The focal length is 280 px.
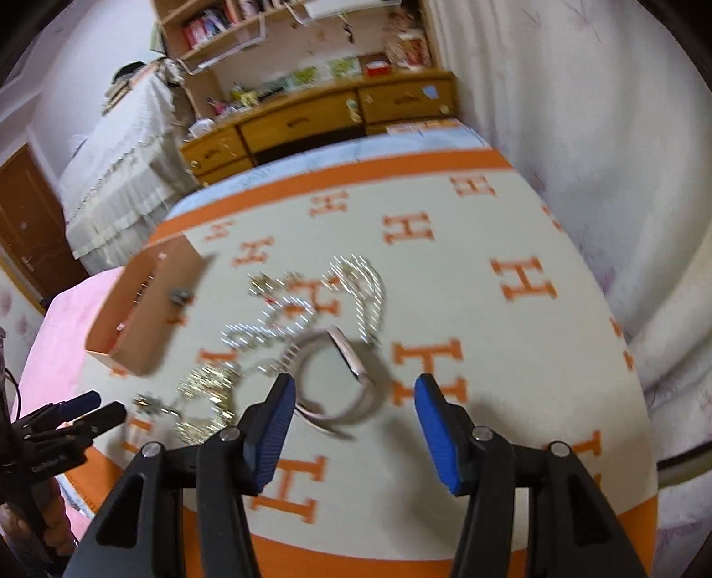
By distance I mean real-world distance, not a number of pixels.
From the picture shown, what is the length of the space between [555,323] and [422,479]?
5.51 inches

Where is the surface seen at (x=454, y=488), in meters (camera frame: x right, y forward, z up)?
(0.028, 0.059, -0.055)

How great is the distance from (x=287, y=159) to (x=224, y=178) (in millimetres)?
809

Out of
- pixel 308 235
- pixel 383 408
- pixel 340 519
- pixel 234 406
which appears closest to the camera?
pixel 340 519

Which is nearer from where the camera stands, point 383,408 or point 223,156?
point 383,408

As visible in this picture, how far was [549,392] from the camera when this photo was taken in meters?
0.134

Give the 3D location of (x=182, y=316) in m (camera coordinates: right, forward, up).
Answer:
(-0.194, 0.268, -0.028)

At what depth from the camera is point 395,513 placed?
11.4cm

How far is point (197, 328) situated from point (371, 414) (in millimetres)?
195

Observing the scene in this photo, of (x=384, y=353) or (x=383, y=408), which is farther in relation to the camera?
(x=384, y=353)

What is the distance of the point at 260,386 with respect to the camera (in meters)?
0.188

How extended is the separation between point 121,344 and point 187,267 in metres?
0.136

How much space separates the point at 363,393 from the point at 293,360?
2.44 inches

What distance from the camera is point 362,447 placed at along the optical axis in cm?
14.5

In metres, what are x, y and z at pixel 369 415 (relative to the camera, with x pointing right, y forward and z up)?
(0.008, 0.158, -0.077)

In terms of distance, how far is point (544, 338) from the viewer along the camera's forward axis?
15.9 cm

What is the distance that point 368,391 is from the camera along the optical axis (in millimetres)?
167

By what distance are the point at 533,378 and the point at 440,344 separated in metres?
0.068

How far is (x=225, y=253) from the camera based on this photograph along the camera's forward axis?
323 mm

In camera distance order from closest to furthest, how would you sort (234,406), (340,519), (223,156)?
(340,519), (234,406), (223,156)

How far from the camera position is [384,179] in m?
0.344

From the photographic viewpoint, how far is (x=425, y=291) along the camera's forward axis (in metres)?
0.210

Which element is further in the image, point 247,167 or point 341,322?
point 247,167
